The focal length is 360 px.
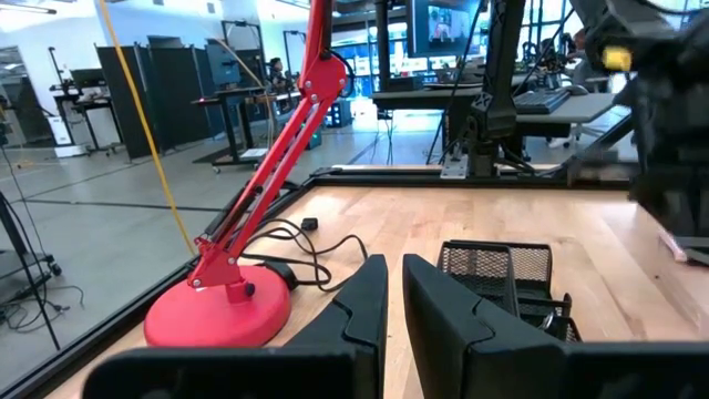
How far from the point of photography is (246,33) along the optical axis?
196.28 inches

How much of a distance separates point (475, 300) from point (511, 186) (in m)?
0.674

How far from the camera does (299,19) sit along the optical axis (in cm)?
514.5

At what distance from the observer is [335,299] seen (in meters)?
0.076

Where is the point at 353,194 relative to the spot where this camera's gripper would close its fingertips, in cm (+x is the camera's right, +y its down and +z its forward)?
(-1.7, -3.7, 62.4)

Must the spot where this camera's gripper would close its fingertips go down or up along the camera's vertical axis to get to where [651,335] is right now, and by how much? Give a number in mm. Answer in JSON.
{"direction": "down", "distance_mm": 98}

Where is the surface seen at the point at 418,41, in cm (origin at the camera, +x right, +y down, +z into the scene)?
(20.9, -55.5, 122.7)

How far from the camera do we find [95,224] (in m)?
3.114

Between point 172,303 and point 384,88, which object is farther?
point 384,88

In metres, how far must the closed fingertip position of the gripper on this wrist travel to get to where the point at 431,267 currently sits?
0.020

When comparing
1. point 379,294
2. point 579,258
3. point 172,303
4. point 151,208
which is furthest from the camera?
point 151,208

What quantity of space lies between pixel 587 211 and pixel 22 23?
6.819 metres

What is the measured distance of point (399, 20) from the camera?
1.352 meters

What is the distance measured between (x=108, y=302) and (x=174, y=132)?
367.0 centimetres

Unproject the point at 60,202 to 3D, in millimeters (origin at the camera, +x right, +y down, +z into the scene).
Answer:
(-3171, -10, 3789)

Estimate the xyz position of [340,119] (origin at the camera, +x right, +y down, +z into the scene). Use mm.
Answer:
(-237, -1202, 5141)

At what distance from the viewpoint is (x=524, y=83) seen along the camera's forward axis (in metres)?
1.460

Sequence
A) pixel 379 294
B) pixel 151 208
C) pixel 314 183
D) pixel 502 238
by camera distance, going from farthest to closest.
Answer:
1. pixel 151 208
2. pixel 314 183
3. pixel 502 238
4. pixel 379 294

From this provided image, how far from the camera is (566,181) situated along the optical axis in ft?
2.154

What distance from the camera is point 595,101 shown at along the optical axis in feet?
3.844

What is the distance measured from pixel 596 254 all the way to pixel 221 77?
5090mm

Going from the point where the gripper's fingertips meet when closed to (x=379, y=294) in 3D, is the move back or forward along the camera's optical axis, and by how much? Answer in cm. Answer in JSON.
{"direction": "back", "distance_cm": 3.2}

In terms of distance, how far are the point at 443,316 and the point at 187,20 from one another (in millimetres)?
6024

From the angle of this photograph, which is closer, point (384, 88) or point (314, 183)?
point (314, 183)

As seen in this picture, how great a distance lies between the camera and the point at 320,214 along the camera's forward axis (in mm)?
651

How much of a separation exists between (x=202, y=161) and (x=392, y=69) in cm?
407.9
